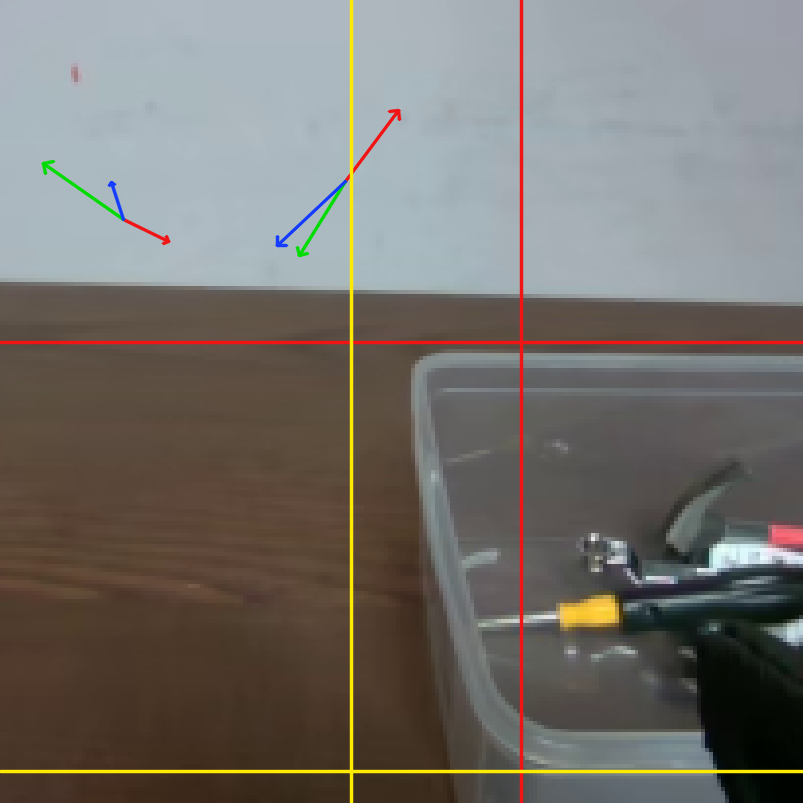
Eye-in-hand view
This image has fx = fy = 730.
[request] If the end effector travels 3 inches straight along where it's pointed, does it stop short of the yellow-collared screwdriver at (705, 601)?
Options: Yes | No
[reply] Yes
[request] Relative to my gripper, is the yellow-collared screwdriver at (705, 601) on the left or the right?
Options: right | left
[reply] right
